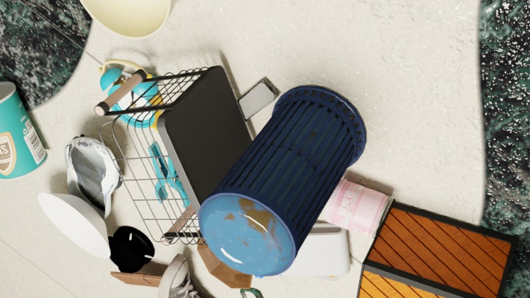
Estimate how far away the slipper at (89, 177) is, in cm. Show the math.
Opposite edges: (101, 141), (101, 215)
Actual size parallel to the image plane ≈ 13.1 cm
Apparent size = 215 - 141 = 74 px
Focal length ≈ 680 px
Depth = focal length * actual size / apparent size = 680 * 13.1 / 74 = 120.4 cm
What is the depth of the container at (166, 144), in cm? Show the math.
Opposite edges: (184, 71), (184, 244)
Actual size parallel to the image plane ≈ 24.7 cm
Apparent size = 244 - 71 = 173 px
Depth = focal length * actual size / apparent size = 680 * 24.7 / 173 = 97.1 cm
